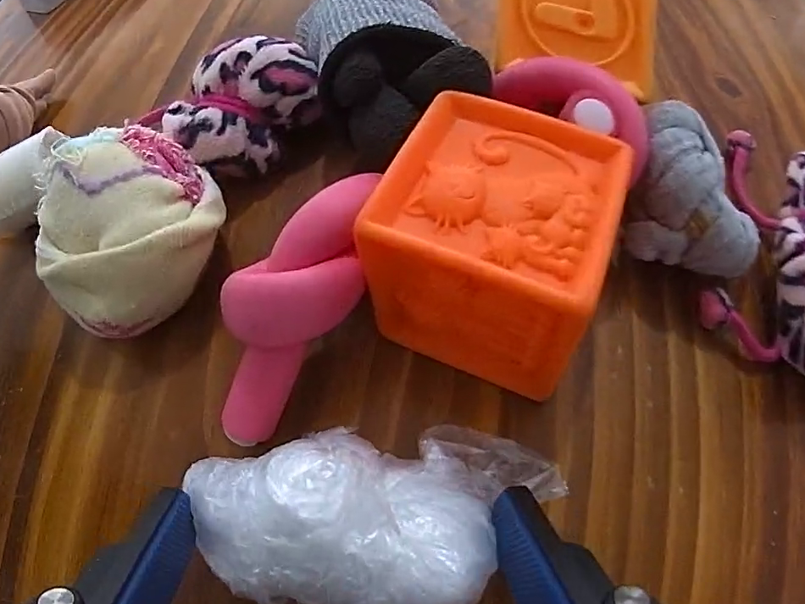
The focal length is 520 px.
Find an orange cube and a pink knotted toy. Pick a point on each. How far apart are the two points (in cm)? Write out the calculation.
Orange cube: pixel (488, 240), depth ~ 10.4 cm
Pink knotted toy: pixel (302, 290), depth ~ 12.1 cm
Difference in the image plane ~ 4.1 cm
Depth difference = 12.1 - 10.4 = 1.7 cm
Distance = sqrt(difference in the image plane**2 + depth difference**2) = sqrt(4.1**2 + 1.7**2) = 4.4 cm
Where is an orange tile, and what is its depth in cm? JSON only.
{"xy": [577, 7], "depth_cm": 12.7}
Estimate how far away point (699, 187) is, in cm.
11.4
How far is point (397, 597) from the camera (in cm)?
9.9
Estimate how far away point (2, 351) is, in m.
0.183
